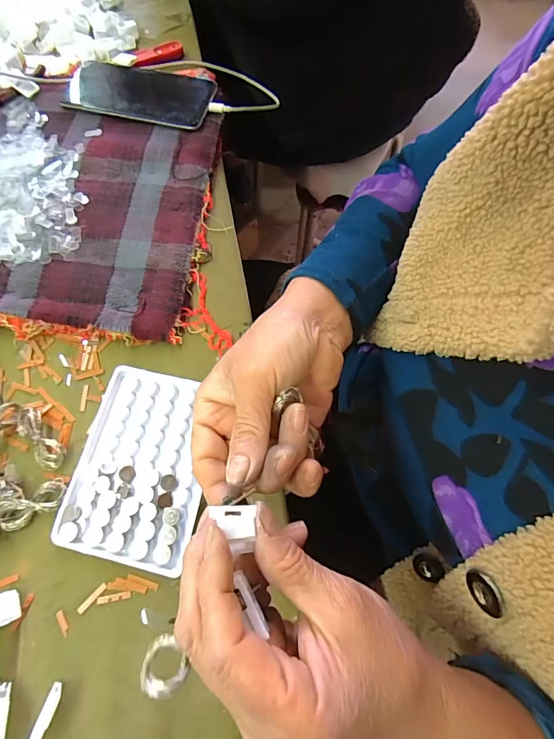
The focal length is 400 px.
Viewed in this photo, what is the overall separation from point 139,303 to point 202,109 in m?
0.236

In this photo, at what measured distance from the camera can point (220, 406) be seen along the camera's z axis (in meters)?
0.239

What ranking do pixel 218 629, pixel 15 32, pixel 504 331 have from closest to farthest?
1. pixel 218 629
2. pixel 504 331
3. pixel 15 32

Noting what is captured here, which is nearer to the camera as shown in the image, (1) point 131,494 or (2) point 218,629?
(2) point 218,629

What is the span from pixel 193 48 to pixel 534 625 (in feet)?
2.111

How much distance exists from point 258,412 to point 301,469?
40 millimetres

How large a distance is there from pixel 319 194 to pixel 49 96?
572 mm

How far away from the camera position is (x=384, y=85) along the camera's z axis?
619mm

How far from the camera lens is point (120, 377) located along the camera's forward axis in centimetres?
31.6

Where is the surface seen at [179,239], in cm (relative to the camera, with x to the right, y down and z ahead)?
(-9.1, -12.1, 35.1)

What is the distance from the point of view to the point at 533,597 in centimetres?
22.6

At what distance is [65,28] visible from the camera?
0.448 m

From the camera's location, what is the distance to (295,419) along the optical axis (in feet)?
0.723

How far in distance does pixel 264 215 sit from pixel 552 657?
4.030 feet

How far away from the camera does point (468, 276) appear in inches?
9.32

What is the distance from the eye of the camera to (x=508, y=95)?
18.3cm

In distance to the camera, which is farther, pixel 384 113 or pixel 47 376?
pixel 384 113

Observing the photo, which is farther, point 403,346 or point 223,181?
point 223,181

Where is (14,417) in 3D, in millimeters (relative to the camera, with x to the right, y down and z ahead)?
(-203, 34, 302)

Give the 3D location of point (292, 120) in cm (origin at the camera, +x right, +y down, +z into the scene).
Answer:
(2.2, -41.8, 62.8)

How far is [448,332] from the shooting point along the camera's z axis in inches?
9.52

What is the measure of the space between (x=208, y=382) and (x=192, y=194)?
8.75 inches

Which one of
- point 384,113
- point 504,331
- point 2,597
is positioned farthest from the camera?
point 384,113
